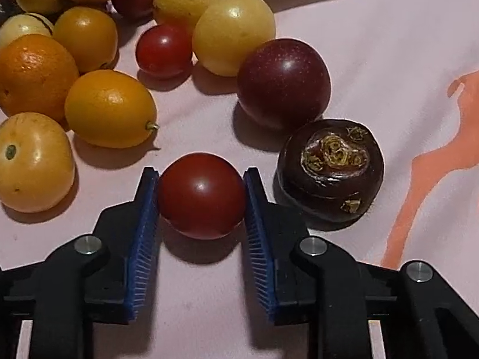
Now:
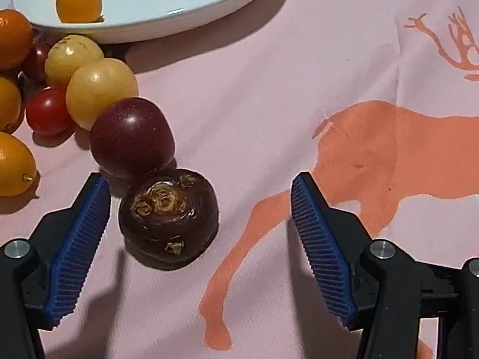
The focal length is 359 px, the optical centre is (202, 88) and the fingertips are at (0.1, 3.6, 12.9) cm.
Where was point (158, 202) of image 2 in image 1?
[331, 156]
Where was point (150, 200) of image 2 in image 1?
[320, 153]
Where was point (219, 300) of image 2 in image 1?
[397, 258]
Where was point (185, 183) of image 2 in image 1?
[355, 136]
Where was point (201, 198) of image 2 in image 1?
[373, 152]
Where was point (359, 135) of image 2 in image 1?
out of view
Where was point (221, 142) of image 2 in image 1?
[362, 95]
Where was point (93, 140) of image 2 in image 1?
[244, 84]
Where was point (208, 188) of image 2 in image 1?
[373, 142]
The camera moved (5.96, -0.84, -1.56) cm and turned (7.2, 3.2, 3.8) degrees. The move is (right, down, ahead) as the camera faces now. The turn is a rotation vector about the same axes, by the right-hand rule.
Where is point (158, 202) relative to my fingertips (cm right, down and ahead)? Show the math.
Same point in image 1: (331, 156)
Lens distortion: small
With the camera's turn undone = (331, 156) rotated by (-7.2, -3.2, -3.8) degrees = (318, 194)
Shift in x = 318 - 158 = 160 px
Pixels from centre = 318 - 202 = 116 px
Depth = (focal length × move right - pixels from centre × move ahead) / shift = (359 × 5.96 - 116 × (-1.56)) / 160 = (2139.64 - (-180.96)) / 160 = 2320.6 / 160 = 14.5 cm
Right of the camera ≈ -1.9 cm
Down from the camera ≈ 4.8 cm
From the fingertips = (right, down, depth) - fingertips = (-1.9, 4.8, 14.5) - (0.1, 3.6, 12.9) = (-2.0, 1.2, 1.6) cm
Is that point where the fingertips would close? maybe
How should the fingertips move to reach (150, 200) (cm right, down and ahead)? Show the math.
Same point in image 1: (320, 153)
Lens distortion: small
With the camera's turn undone = (320, 153) rotated by (-7.2, -3.2, -3.8) degrees = (307, 192)
Shift in x = 307 - 150 = 157 px
Pixels from centre = 307 - 202 = 105 px
Depth = (focal length × move right - pixels from centre × move ahead) / shift = (359 × 5.96 - 105 × (-1.56)) / 157 = (2139.64 - (-163.8)) / 157 = 2303.44 / 157 = 14.7 cm
Right of the camera ≈ -2.2 cm
Down from the camera ≈ 4.7 cm
From the fingertips = (right, down, depth) - fingertips = (-2.2, 4.7, 14.7) - (0.1, 3.6, 12.9) = (-2.3, 1.1, 1.8) cm
Is that point where the fingertips would close? maybe
